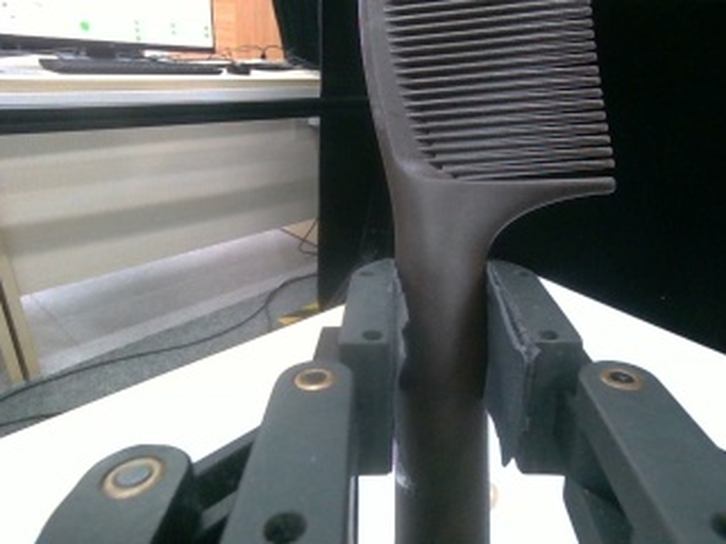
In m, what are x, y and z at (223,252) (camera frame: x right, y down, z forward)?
(-0.551, -0.077, 1.987)

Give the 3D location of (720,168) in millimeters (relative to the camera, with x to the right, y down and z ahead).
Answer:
(566, -164, 741)

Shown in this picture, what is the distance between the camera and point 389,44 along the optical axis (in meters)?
0.092

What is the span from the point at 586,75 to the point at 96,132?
4.262 feet

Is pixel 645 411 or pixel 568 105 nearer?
pixel 645 411

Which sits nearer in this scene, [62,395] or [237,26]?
[62,395]

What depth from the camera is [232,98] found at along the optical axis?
1012mm

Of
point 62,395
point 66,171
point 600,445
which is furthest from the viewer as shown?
point 62,395

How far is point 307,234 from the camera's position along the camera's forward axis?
7.043 ft

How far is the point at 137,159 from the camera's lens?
1.260m

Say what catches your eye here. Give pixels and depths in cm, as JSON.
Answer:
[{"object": "black comb", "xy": [479, 137], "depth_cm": 8.9}]

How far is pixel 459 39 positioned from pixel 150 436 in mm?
305

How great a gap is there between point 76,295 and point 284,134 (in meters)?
0.854

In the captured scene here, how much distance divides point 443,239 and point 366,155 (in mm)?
1194

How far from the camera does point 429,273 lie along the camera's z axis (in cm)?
8.7

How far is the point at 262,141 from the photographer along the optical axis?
4.843 feet

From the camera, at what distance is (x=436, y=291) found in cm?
8.9

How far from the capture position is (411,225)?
86 mm
